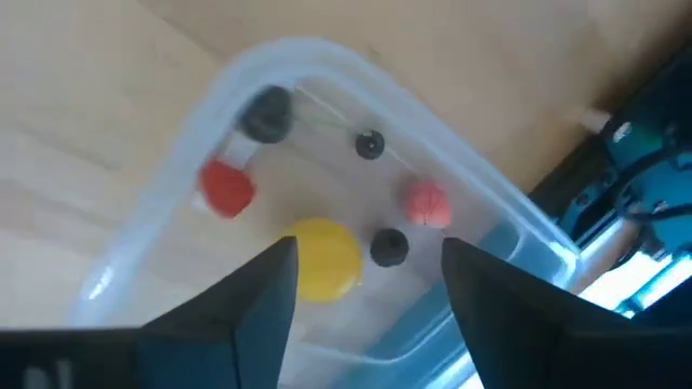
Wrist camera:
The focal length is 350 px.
Is the pink berry near [426, 203] narrow enough to fit between the fingers when they open to 0.06 metres? (yes/no)
yes

The pink berry near [426, 203] is the destination. Which way should the red berry near [226, 186] be pushed: left or right?
right

Is the red berry near [226, 186] under 0.07 metres across? (yes/no)
yes

